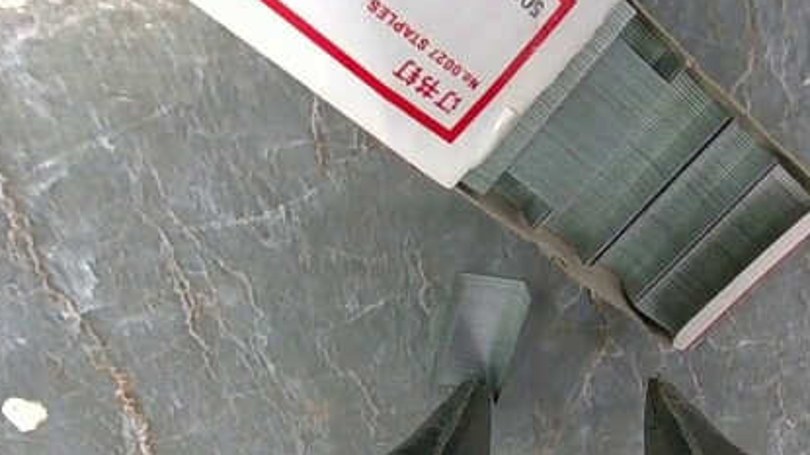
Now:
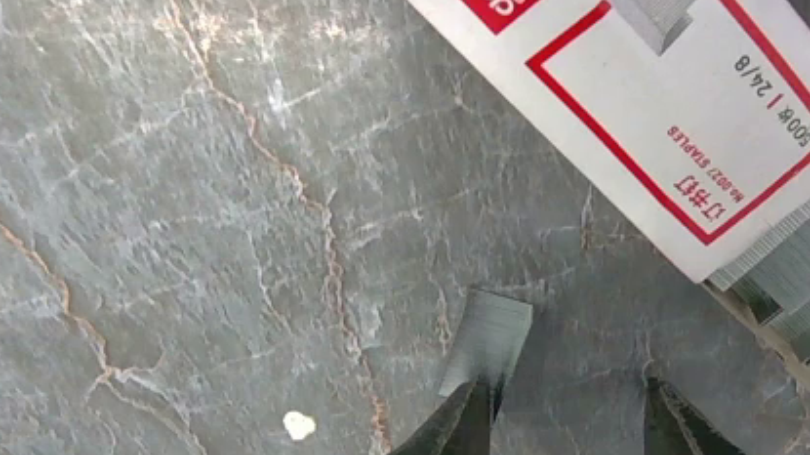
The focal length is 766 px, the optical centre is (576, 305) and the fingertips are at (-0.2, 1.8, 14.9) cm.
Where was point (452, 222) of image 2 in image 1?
[155, 149]
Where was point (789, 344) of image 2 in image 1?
[570, 246]
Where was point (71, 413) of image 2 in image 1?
out of view
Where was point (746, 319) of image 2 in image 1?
[516, 224]
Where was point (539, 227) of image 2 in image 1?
[264, 145]
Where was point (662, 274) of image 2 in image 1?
[418, 185]
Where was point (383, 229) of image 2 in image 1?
[68, 165]
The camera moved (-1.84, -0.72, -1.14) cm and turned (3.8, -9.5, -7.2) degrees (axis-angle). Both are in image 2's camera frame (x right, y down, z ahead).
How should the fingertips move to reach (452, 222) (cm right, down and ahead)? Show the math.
Match in image 1: (155, 149)
Lens distortion: small
Corrected for the turn = (155, 149) rotated by (-3.8, 9.5, 7.2) degrees = (329, 171)
Shift in x = 329 − 452 = -123 px
Pixels from centre = 329 − 576 = -247 px
Depth = (focal length × move right − pixels from centre × move ahead) ÷ shift = (766 × (-1.84) − (-247) × (-1.14)) ÷ (-123) = (-1409.44 − 281.58) ÷ (-123) = -1691.02 ÷ (-123) = 13.7 cm
Right of the camera = (x − centre x) × depth ÷ focal length = (452 − 576) × 13.7 ÷ 766 = -2.2 cm
Down from the camera = (y − centre y) × depth ÷ focal length = (222 − 305) × 13.7 ÷ 766 = -1.5 cm
Offset = (right, down, depth) − fingertips = (-2.2, -1.5, 13.7) − (-0.2, 1.8, 14.9) = (-2.0, -3.3, -1.2) cm
Between the fingers? no
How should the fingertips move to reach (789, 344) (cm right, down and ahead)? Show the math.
Match in image 1: (570, 246)
Lens distortion: small
Corrected for the turn = (570, 246) rotated by (-3.8, 9.5, 7.2) degrees = (702, 304)
Shift in x = 702 − 789 = -87 px
Pixels from centre = 702 − 576 = 126 px
Depth = (focal length × move right − pixels from centre × move ahead) ÷ shift = (766 × (-1.84) − 126 × (-1.14)) ÷ (-87) = (-1409.44 − (-143.64)) ÷ (-87) = -1265.8 ÷ (-87) = 14.5 cm
Right of the camera = (x − centre x) × depth ÷ focal length = (789 − 576) × 14.5 ÷ 766 = 4.0 cm
Down from the camera = (y − centre y) × depth ÷ focal length = (344 − 305) × 14.5 ÷ 766 = 0.7 cm
Offset = (right, down, depth) − fingertips = (4.0, 0.7, 14.5) − (-0.2, 1.8, 14.9) = (4.2, -1.1, -0.4) cm
Between the fingers? maybe
